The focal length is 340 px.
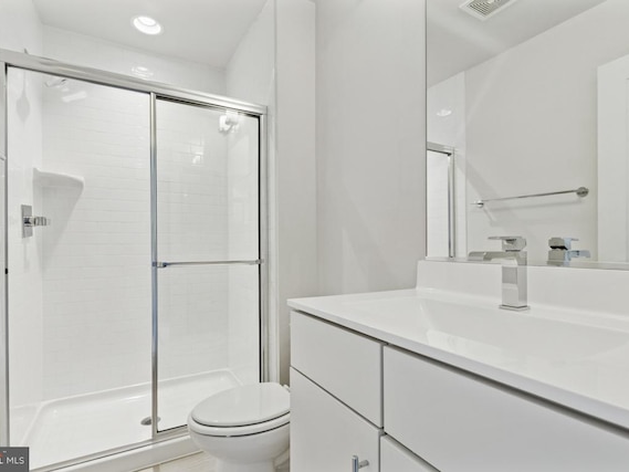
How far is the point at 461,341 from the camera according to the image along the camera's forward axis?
56 centimetres

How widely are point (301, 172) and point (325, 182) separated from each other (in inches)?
5.9

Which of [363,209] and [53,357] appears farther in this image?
[53,357]

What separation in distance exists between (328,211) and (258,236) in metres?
0.44

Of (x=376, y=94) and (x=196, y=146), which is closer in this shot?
(x=376, y=94)

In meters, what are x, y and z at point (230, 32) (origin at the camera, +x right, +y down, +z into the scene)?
(-0.54, -1.31, 2.17)

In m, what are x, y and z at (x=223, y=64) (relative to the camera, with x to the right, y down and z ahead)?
(-0.69, -1.30, 2.55)

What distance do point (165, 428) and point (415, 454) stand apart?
1.51m

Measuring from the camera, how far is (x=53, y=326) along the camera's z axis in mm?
2038

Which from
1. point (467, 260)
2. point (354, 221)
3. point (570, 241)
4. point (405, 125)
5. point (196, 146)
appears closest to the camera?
point (570, 241)

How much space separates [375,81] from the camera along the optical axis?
1409mm

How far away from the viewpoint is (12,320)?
1406mm

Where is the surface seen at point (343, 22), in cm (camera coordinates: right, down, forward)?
(14, -102, 162)

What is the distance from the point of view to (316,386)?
83cm

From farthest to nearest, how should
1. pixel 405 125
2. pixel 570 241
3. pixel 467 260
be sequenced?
pixel 405 125 > pixel 467 260 > pixel 570 241

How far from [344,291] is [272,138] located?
0.89 m

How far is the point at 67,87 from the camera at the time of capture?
2.07m

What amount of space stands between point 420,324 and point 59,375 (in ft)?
7.29

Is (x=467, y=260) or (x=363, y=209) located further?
(x=363, y=209)

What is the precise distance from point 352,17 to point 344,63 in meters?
0.20

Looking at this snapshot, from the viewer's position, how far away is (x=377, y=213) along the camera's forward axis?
1.39 meters

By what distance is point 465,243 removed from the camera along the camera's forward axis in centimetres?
108

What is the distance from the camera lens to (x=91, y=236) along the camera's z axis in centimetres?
216
